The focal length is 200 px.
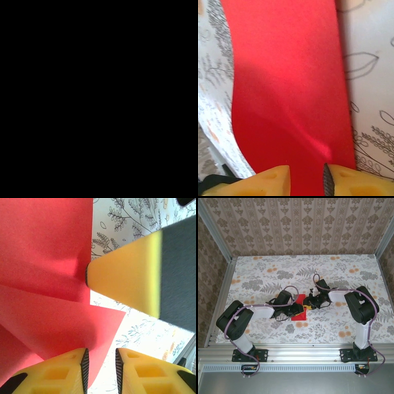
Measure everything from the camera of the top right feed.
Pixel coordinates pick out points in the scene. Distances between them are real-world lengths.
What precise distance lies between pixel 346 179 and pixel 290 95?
1.87 inches

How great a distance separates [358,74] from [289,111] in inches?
1.97

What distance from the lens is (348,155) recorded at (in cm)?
8.6

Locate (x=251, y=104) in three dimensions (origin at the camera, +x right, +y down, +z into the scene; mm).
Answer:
(-30, 5, 139)

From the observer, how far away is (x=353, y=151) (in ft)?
0.273

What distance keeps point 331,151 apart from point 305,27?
5.7 centimetres

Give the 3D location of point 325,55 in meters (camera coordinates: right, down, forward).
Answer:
(0.011, -0.015, 0.072)

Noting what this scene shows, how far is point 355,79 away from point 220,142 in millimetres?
403

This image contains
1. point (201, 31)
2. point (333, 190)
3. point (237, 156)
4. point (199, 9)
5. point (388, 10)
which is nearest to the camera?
point (388, 10)

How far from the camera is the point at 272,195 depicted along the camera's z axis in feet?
0.210

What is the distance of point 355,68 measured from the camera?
0.214ft

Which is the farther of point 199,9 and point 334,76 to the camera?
point 199,9

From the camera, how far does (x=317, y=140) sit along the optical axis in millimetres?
98

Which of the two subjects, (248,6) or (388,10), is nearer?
(388,10)

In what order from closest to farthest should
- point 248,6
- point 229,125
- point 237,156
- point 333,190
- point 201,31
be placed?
point 333,190 < point 248,6 < point 201,31 < point 229,125 < point 237,156

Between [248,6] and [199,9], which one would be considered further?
[199,9]

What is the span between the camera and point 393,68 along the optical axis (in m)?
0.055

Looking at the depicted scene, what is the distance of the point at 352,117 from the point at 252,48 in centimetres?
6.7

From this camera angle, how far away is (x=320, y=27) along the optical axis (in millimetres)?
69

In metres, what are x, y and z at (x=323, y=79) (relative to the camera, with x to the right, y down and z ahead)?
(0.011, -0.007, 0.078)

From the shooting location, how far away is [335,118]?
8.3cm

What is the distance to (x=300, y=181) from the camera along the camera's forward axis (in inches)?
5.22

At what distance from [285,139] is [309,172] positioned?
24 millimetres
